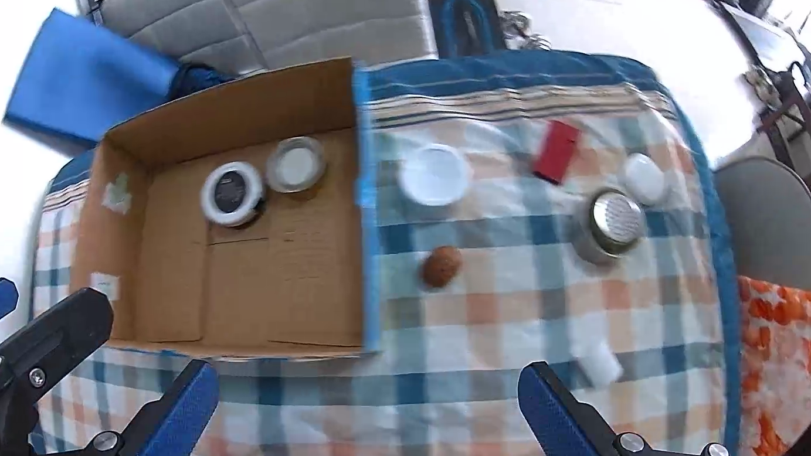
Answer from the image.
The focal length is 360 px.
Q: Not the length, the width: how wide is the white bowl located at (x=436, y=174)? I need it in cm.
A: I'd put it at 6.6 cm.
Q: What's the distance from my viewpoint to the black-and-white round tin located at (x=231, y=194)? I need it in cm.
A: It's roughly 35.4 cm from the lens.
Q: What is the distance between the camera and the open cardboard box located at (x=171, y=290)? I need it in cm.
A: The open cardboard box located at (x=171, y=290) sits about 37.1 cm away.
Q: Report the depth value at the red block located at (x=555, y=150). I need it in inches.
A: Estimated at 12.3 in.
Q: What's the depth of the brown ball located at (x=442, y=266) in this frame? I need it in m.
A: I'd say 0.308 m.
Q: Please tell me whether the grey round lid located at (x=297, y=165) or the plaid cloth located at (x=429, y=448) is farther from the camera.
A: Looks like the grey round lid.
